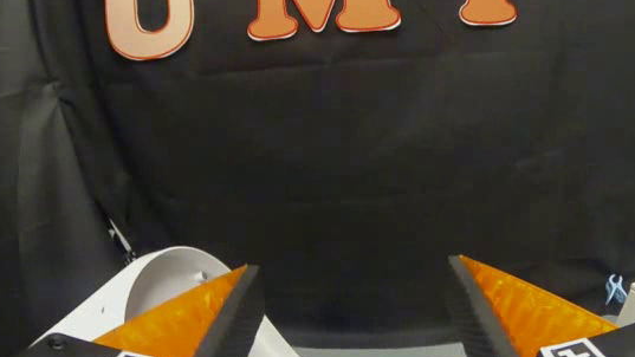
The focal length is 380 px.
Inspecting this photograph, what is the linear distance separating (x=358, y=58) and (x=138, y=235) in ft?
3.31

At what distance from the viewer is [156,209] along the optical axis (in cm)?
118.4

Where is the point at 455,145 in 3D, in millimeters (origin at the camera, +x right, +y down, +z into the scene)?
(371, -92, 978)

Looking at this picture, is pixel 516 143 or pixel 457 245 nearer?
pixel 516 143

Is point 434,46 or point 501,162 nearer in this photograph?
point 434,46

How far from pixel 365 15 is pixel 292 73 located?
0.826 feet

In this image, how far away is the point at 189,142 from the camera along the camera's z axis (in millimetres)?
1043

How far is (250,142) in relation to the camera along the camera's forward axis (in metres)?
1.02

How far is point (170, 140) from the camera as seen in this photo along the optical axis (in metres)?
1.05

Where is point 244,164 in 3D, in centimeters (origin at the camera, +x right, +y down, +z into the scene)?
(-20.5, -3.9, 105.8)

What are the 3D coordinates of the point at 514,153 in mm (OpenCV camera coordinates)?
(553, -62, 972)

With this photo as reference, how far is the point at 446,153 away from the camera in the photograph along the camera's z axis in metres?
0.99

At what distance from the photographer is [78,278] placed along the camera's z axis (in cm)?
97.0

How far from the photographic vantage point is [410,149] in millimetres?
991

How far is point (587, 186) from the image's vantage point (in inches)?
38.33

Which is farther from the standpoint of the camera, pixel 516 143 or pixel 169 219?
pixel 169 219

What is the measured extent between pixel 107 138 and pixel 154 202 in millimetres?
279

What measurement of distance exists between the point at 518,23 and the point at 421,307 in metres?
1.11

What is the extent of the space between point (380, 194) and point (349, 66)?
1.353 feet

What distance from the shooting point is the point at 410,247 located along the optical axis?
1135 mm

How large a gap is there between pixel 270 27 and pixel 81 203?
82.6cm
